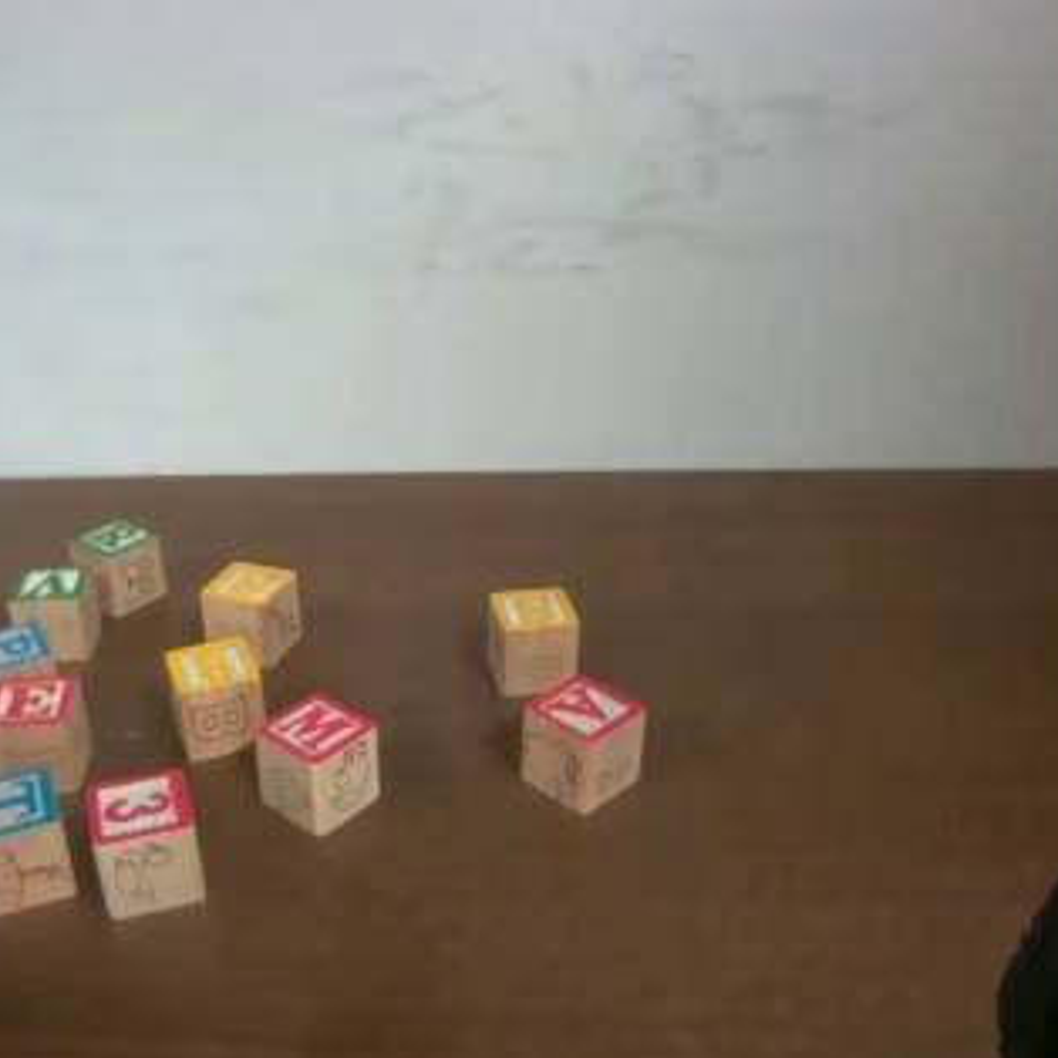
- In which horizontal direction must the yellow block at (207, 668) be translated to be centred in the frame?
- Right.
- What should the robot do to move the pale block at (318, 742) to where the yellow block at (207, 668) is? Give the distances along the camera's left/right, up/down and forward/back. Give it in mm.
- Left: 43 mm, up: 22 mm, forward: 40 mm.
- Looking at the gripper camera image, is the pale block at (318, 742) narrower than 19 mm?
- No.
